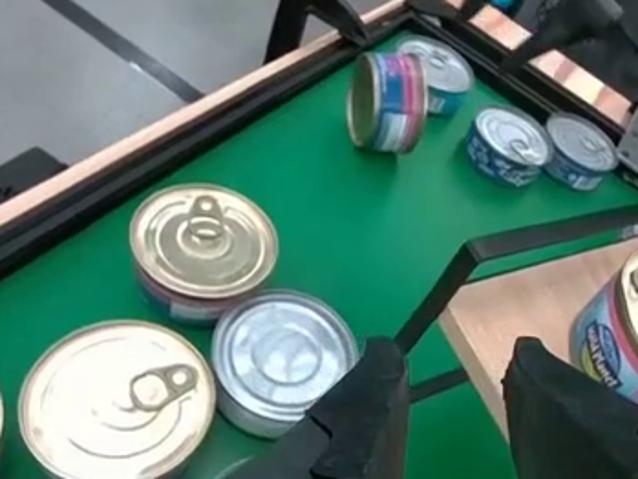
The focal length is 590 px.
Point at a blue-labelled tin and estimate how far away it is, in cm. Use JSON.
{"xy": [582, 163], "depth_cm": 60.5}
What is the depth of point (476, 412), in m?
0.415
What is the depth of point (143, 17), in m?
1.849
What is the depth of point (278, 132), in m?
0.508
